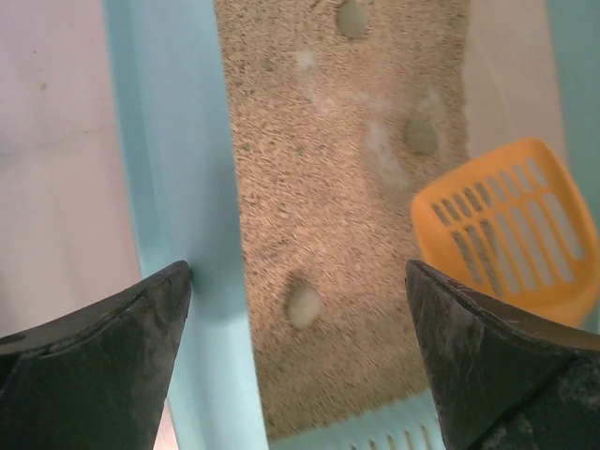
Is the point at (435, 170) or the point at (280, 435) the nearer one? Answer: the point at (280, 435)
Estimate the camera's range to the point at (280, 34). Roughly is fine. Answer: around 0.29 m
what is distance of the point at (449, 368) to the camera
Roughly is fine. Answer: around 0.11 m
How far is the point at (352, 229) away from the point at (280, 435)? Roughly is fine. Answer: around 0.17 m
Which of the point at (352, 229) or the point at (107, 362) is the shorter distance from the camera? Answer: the point at (107, 362)
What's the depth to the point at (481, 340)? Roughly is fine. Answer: around 0.09 m
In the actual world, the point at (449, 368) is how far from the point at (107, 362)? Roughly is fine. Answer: around 0.09 m
